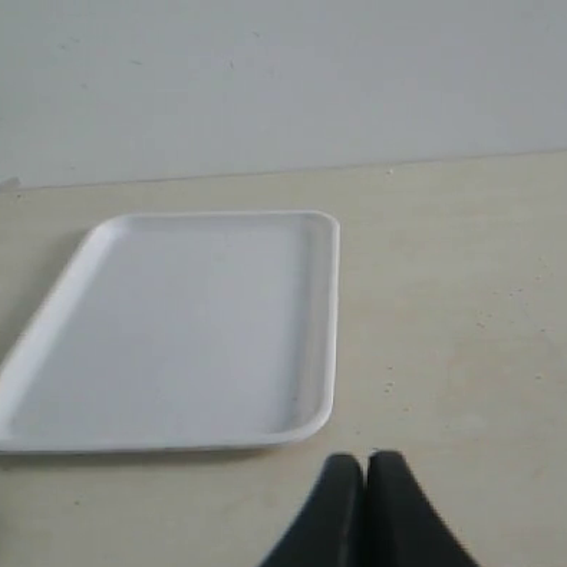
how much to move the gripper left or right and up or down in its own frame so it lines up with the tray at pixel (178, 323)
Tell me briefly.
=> It's 12.0 cm to the left and 9.6 cm down.
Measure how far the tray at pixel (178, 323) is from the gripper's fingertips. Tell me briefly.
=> Around 36.7 cm to the tray at pixel (178, 323).
